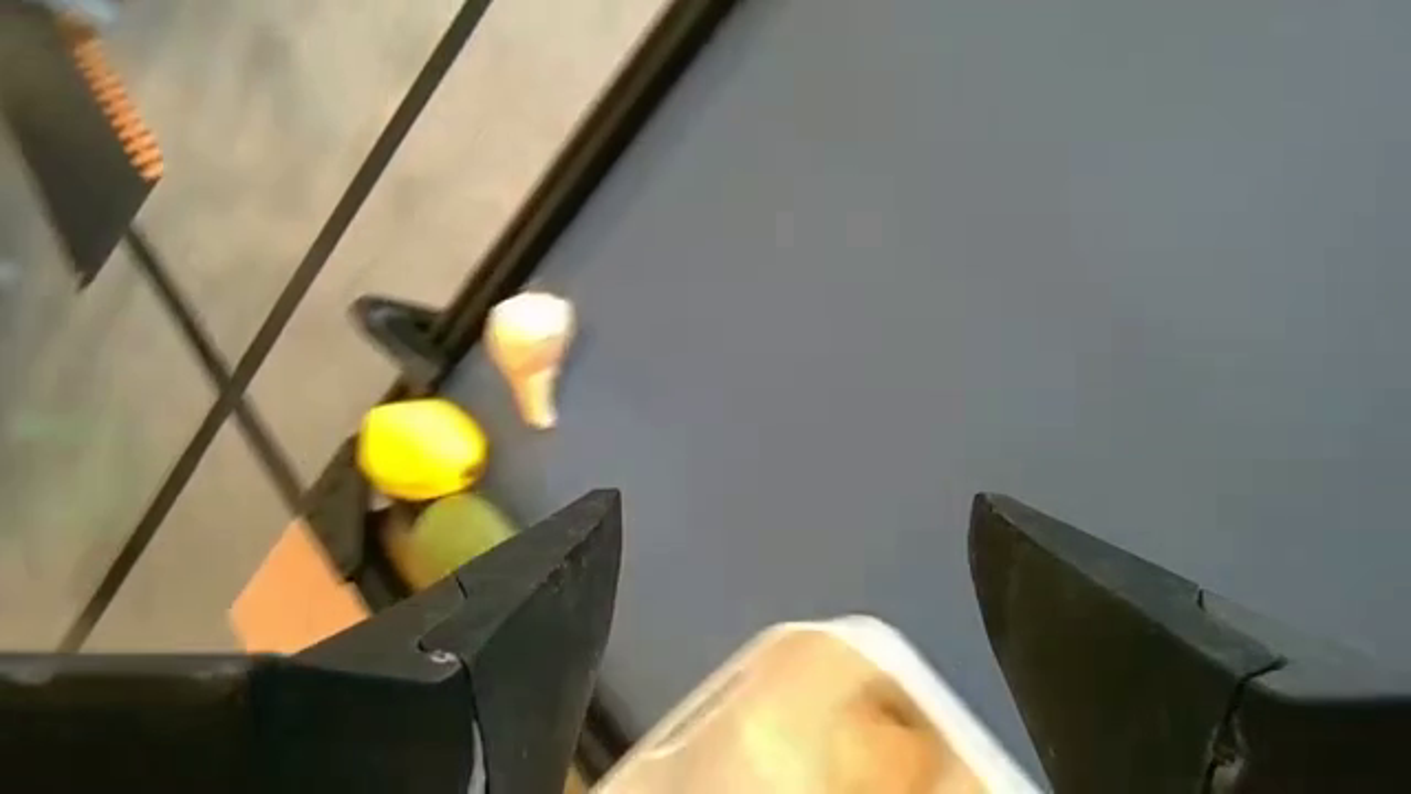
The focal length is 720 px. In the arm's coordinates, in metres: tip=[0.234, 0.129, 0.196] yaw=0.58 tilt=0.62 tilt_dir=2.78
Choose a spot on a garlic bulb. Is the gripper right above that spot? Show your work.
Garlic bulb: pixel (530, 345)
Spot straight below the gripper: (931, 512)
Offset right in the picture ≈ -0.176 m
Offset up in the picture ≈ 0.080 m
Picture right, in the arm's axes = (cos(yaw), sin(yaw)) = (cos(0.58), sin(0.58)) = (0.836, 0.548)
Picture up, in the arm's axes = (-sin(yaw), cos(yaw)) = (-0.548, 0.836)
Move = offset right × picture right + offset up × picture up = -0.176 × (0.836, 0.548) + 0.080 × (-0.548, 0.836) = (-0.191, -0.030) m
Goal = tip + move = (0.234, 0.129) + (-0.191, -0.030) = (0.043, 0.099) m
Distance to move = √((-0.191)² + (-0.030)²) = 0.193 m
Lined up (within 0.02 m)? 0.193 ≥ 0.02, so no
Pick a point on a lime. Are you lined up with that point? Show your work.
Lime: pixel (448, 532)
Spot straight below the gripper: (931, 512)
Offset right in the picture ≈ -0.215 m
Offset up in the picture ≈ -0.009 m
Picture right, in the arm's axes = (cos(yaw), sin(yaw)) = (cos(0.58), sin(0.58)) = (0.836, 0.548)
Picture up, in the arm's axes = (-sin(yaw), cos(yaw)) = (-0.548, 0.836)
Move = offset right × picture right + offset up × picture up = -0.215 × (0.836, 0.548) + (-0.009) × (-0.548, 0.836) = (-0.175, -0.125) m
Goal = tip + move = (0.234, 0.129) + (-0.175, -0.125) = (0.059, 0.004) m
Distance to move = √((-0.175)² + (-0.125)²) = 0.215 m
Lined up (within 0.02 m)? 0.215 ≥ 0.02, so no
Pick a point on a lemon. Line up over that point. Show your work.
Lemon: pixel (419, 448)
Spot straight below the gripper: (931, 512)
Offset right in the picture ≈ -0.234 m
Offset up in the picture ≈ 0.031 m
Picture right, in the arm's axes = (cos(yaw), sin(yaw)) = (cos(0.58), sin(0.58)) = (0.836, 0.548)
Picture up, in the arm's axes = (-sin(yaw), cos(yaw)) = (-0.548, 0.836)
Move = offset right × picture right + offset up × picture up = -0.234 × (0.836, 0.548) + 0.031 × (-0.548, 0.836) = (-0.213, -0.102) m
Goal = tip + move = (0.234, 0.129) + (-0.213, -0.102) = (0.021, 0.027) m
Distance to move = √((-0.213)² + (-0.102)²) = 0.236 m
Lined up already (within 0.02 m)? 0.236 ≥ 0.02, so no
